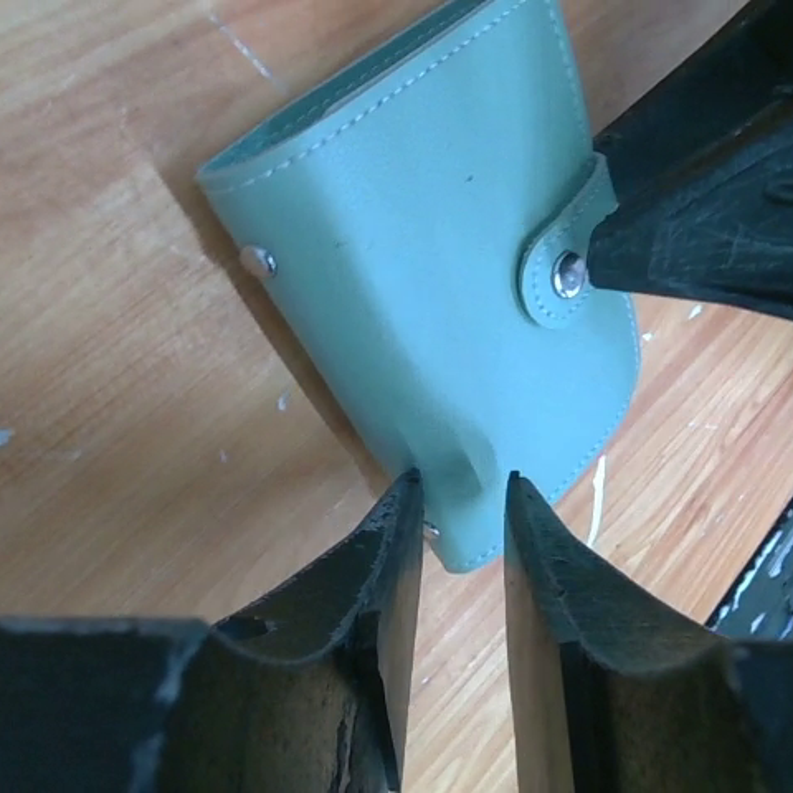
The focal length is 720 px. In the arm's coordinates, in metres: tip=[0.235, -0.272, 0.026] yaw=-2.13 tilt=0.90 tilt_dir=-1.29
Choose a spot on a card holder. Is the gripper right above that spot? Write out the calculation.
Card holder: at (412, 199)
Spot straight below the gripper: (463, 487)
Offset right in the image ~ -0.015 m
Offset up in the image ~ 0.058 m
Image right, in the arm's axes = (cos(yaw), sin(yaw)) = (cos(-2.13), sin(-2.13)) = (-0.531, -0.848)
Image up, in the arm's axes = (-sin(yaw), cos(yaw)) = (0.848, -0.531)
Move = offset right * image right + offset up * image up = -0.015 * (-0.531, -0.848) + 0.058 * (0.848, -0.531) = (0.057, -0.018) m
Goal = tip + move = (0.235, -0.272) + (0.057, -0.018) = (0.292, -0.290) m
Length of the move = sqrt(0.057**2 + (-0.018)**2) = 0.060 m
Lined up (within 0.02 m)? 0.060 >= 0.02, so no
